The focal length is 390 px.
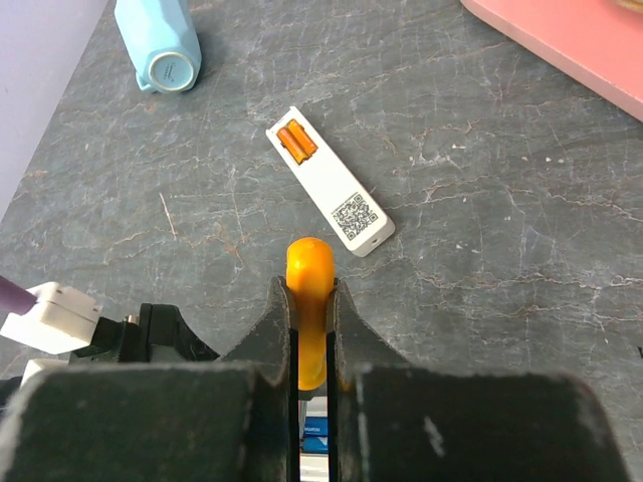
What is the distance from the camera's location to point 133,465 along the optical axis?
0.096 ft

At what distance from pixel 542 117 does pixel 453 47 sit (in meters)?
0.095

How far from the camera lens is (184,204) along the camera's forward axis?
0.399 m

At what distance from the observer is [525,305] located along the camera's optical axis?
0.227 m

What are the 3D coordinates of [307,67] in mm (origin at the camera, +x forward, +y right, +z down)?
(374, -11, -166)

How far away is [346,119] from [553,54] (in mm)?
154

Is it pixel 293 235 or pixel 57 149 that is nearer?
pixel 293 235

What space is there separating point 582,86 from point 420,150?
10.7cm

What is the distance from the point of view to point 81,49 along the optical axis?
0.697 metres

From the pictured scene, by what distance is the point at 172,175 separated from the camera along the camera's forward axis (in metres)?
0.423

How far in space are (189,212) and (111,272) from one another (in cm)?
12.0

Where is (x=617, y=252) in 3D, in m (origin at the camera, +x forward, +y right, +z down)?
(0.214, 0.164, 0.006)

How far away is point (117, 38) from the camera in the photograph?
0.594 metres

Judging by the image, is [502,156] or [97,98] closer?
[502,156]

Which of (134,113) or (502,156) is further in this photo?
(134,113)

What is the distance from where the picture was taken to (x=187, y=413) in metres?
0.036

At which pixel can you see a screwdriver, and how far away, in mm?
(308, 266), 125 mm

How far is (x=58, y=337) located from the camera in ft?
0.597
